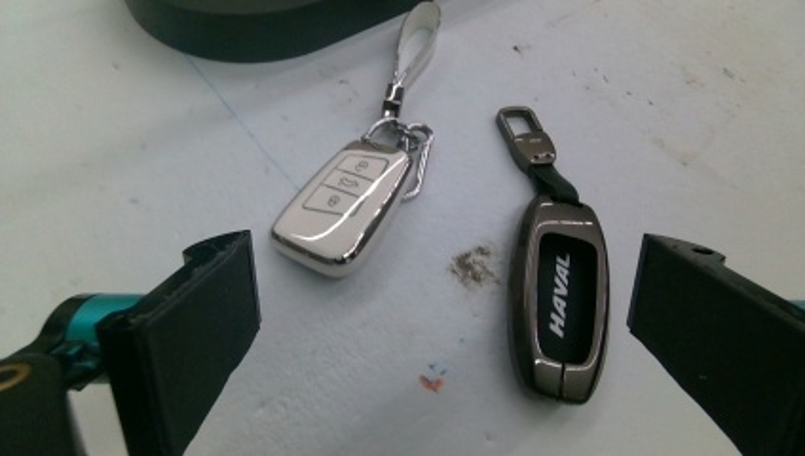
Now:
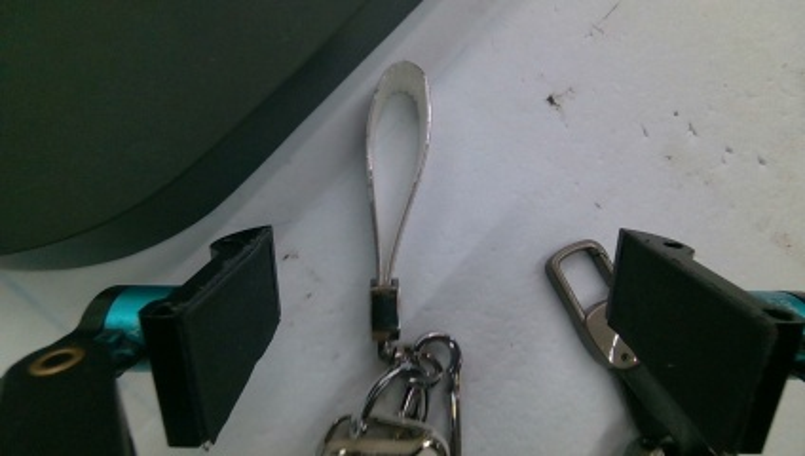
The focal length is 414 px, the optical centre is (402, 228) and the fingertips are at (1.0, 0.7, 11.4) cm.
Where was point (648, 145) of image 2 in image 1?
[574, 80]
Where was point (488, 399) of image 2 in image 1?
[446, 172]
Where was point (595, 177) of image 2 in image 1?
[536, 86]
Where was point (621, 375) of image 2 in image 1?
[534, 171]
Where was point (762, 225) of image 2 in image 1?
[646, 132]
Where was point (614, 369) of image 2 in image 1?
[529, 170]
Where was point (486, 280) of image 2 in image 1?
[457, 116]
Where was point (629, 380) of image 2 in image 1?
[540, 173]
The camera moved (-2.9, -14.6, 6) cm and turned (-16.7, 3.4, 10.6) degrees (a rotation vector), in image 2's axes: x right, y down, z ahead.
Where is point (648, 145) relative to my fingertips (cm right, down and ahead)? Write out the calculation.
In image 1: (574, 80)
Lens distortion: small
Corrected for the turn = (574, 80) rotated by (16.7, -3.4, -10.6) degrees = (527, -105)
Shift in y = -105 - 145 = -250 px
Pixels from centre = -105 - 228 = -333 px
Depth = (focal length * move down - pixels from centre * move ahead) / shift = (414 * (-14.6) - (-333) * 6) / (-250) = (-6044.4 - (-1998)) / (-250) = -4046.4 / (-250) = 16.2 cm
Right of the camera = (x - centre x) * depth / focal length = (648 - 402) * 16.2 / 414 = 9.6 cm
Down from the camera = (y - centre y) * depth / focal length = (145 - 228) * 16.2 / 414 = -3.2 cm
From the fingertips = (right, down, depth) - fingertips = (9.6, -3.2, 16.2) - (1.0, 0.7, 11.4) = (8.6, -3.9, 4.8) cm
Between the fingers? no
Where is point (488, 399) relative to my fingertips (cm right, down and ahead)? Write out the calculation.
In image 1: (446, 172)
Lens distortion: small
Corrected for the turn = (446, 172) rotated by (16.7, -3.4, -10.6) degrees = (400, 36)
Shift in y = 36 - 399 = -363 px
Pixels from centre = 36 - 228 = -192 px
Depth = (focal length * move down - pixels from centre * move ahead) / shift = (414 * (-14.6) - (-192) * 6) / (-363) = (-6044.4 - (-1152)) / (-363) = -4892.4 / (-363) = 13.5 cm
Right of the camera = (x - centre x) * depth / focal length = (488 - 402) * 13.5 / 414 = 2.8 cm
Down from the camera = (y - centre y) * depth / focal length = (399 - 228) * 13.5 / 414 = 5.6 cm
From the fingertips = (right, down, depth) - fingertips = (2.8, 5.6, 13.5) - (1.0, 0.7, 11.4) = (1.8, 4.9, 2.1) cm
Between the fingers? no
